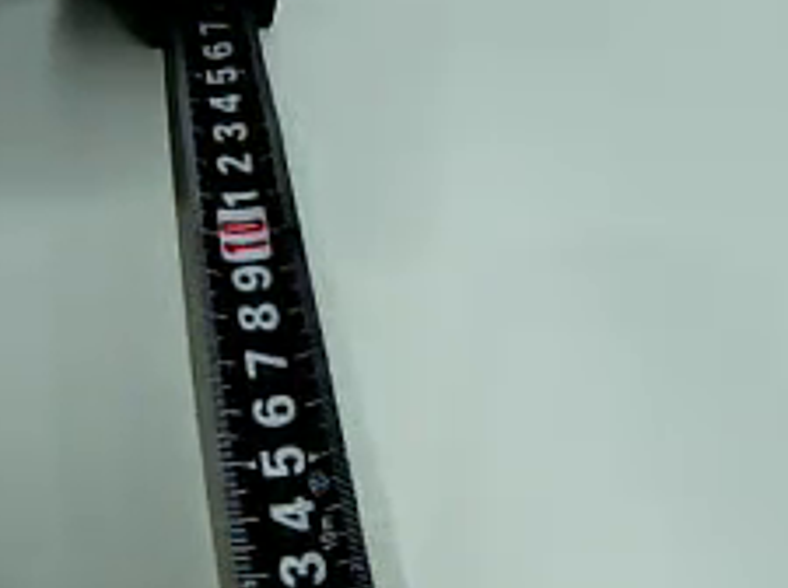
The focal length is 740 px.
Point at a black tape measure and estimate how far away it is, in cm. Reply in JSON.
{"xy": [285, 516], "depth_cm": 12.0}
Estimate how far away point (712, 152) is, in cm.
17.5
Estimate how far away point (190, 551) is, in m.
0.14
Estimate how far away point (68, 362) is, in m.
0.16
